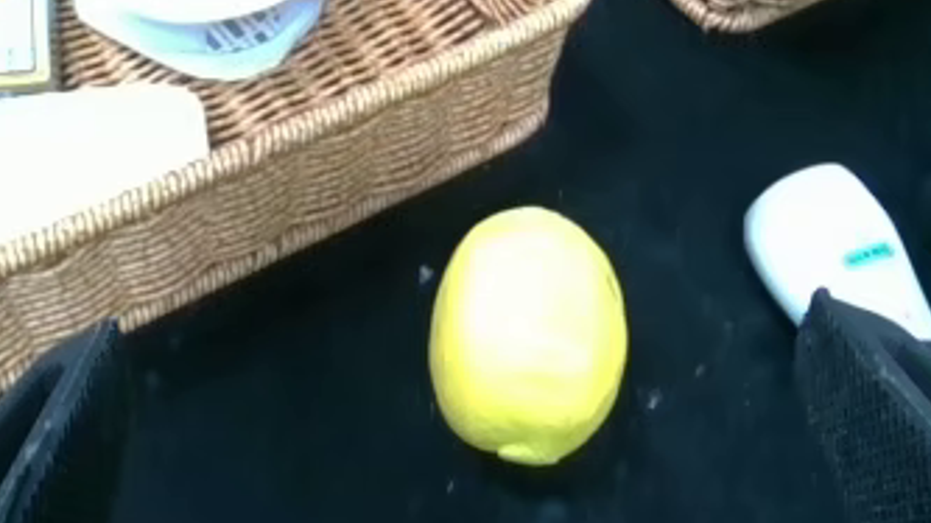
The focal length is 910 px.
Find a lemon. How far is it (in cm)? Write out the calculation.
Location: (529, 306)
Endpoints: (528, 208), (528, 462)
Size in the image = 462 − 208 = 254 px
Physical size ≈ 7.8 cm
Depth = focal length × physical size ÷ size in the image = 910 × 7.8 ÷ 254 = 27.9 cm
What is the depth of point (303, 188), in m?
0.295
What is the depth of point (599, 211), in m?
0.345
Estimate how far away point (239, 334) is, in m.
0.312
